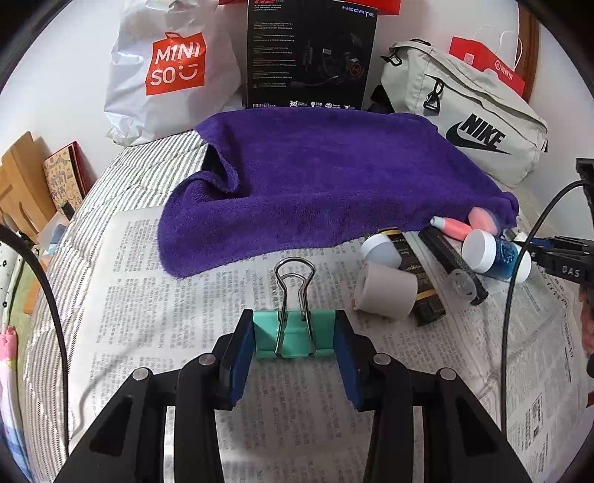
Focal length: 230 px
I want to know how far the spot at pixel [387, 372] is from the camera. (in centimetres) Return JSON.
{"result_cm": 6.5}
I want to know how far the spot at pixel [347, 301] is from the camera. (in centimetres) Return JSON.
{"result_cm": 13.7}
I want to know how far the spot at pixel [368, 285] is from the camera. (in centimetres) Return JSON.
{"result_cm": 11.5}
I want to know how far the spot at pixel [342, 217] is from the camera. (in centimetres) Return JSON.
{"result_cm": 14.8}
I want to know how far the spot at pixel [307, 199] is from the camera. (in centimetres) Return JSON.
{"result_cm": 13.7}
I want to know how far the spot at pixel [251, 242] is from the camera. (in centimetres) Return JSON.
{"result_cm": 14.6}
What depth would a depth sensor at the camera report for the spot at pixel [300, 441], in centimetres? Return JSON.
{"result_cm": 8.3}
